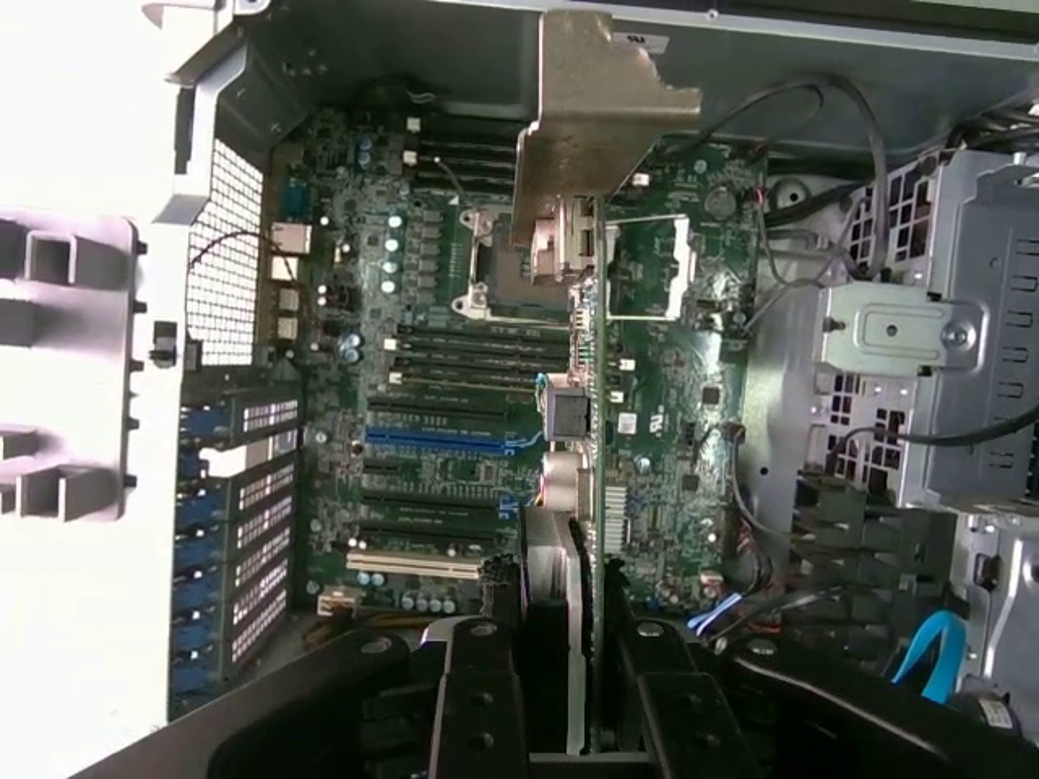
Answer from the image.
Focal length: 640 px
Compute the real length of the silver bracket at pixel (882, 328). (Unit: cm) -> about 8.9 centimetres
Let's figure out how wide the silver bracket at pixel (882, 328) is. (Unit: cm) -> about 4.8 centimetres
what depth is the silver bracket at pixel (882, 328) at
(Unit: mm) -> about 337 millimetres
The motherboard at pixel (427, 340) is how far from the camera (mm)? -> about 410 millimetres
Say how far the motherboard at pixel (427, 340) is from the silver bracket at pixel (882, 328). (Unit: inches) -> about 10.3 inches
